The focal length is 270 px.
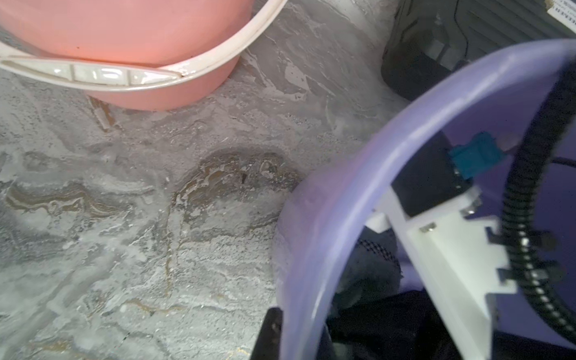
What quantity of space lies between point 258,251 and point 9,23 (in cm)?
20.2

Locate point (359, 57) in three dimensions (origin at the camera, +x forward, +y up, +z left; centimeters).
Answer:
(30.6, 13.2, -8.2)

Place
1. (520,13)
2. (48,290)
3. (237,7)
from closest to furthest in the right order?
(237,7) < (48,290) < (520,13)

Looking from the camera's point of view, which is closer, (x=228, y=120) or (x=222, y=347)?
(x=222, y=347)

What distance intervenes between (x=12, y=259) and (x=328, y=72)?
30.8 centimetres

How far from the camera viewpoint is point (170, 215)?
23.7 centimetres

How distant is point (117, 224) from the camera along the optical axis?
0.227 meters

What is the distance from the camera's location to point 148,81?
0.150 m

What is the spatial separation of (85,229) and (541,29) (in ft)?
1.513

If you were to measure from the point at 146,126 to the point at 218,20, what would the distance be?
0.428 feet

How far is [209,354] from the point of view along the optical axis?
0.224 meters

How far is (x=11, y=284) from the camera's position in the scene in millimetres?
207

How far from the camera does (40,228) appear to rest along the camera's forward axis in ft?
0.709

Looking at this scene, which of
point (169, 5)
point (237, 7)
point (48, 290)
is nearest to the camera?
point (169, 5)

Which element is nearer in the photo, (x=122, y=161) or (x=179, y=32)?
(x=179, y=32)

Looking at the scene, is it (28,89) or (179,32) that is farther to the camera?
(28,89)

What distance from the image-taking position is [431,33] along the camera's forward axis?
9.32 inches

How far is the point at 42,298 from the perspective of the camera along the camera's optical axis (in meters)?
0.209

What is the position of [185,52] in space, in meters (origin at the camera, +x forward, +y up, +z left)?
(0.158, 0.069, 0.059)

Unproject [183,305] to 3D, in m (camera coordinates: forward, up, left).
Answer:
(0.227, -0.094, 0.084)

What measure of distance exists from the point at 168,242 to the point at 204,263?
0.033 metres

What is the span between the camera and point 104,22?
0.122m
